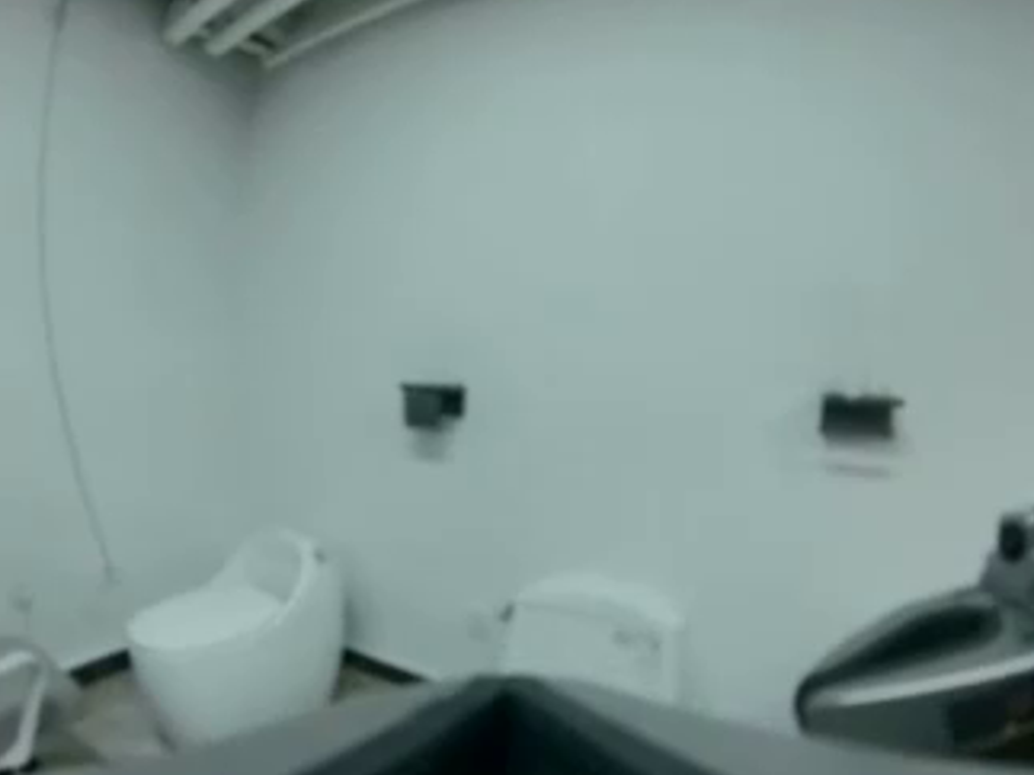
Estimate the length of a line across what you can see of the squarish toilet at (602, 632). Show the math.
Physical span ≈ 38.5 cm
Edge pixels: (504, 615), (681, 646)
Apparent span = √((681 − 504)² + (646 − 615)²) = 180 px
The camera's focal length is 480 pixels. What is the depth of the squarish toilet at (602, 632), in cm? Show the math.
Depth = focal length × physical span / apparent span = 480 × 38.5 / 180 = 102.7 cm
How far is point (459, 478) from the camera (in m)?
1.449
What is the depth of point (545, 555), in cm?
134.9
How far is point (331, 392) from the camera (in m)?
1.648
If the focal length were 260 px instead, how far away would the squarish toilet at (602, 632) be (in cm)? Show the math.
Depth = focal length × physical span / apparent span = 260 × 38.5 / 180 = 55.6 cm
